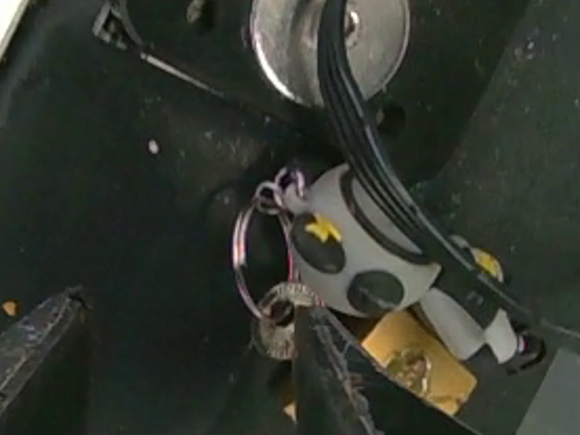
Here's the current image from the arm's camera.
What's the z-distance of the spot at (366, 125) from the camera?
I'd estimate 159 millimeters.
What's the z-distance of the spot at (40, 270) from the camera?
I'd estimate 158 millimeters.
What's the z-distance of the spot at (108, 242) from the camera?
I'd estimate 162 millimeters.
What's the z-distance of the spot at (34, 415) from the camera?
I'd estimate 106 millimeters.
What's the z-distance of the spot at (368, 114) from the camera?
I'd estimate 159 millimeters.
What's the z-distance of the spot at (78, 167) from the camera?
I'd estimate 158 millimeters.
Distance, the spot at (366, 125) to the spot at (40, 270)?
I'd say 63 millimeters.
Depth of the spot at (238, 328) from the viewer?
The depth is 172 millimeters.
